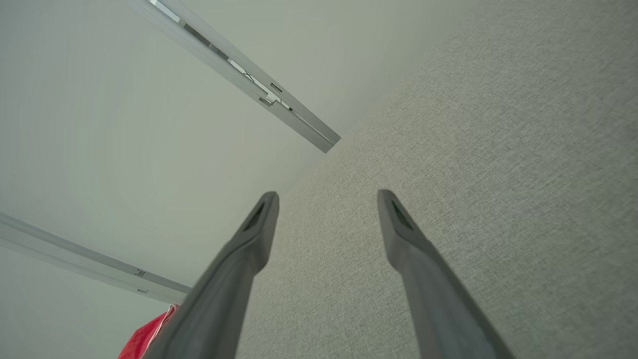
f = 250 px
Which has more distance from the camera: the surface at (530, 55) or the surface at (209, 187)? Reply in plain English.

Measured from the camera, the farther of the surface at (209, 187) and the surface at (530, 55) is the surface at (209, 187).

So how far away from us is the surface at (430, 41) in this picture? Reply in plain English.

The surface at (430, 41) has a depth from the camera of 62.6 cm.

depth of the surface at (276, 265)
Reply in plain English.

From where the picture was taken, the surface at (276, 265) is about 35.5 cm away.

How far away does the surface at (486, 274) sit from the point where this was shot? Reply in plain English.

Seen from the camera, the surface at (486, 274) lies at a depth of 15.5 cm.

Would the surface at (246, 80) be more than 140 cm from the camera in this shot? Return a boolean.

False

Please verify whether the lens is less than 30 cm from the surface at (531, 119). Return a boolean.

True

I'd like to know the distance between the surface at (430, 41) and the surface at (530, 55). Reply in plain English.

The distance separating the surface at (430, 41) and the surface at (530, 55) is roughly 48.7 cm.

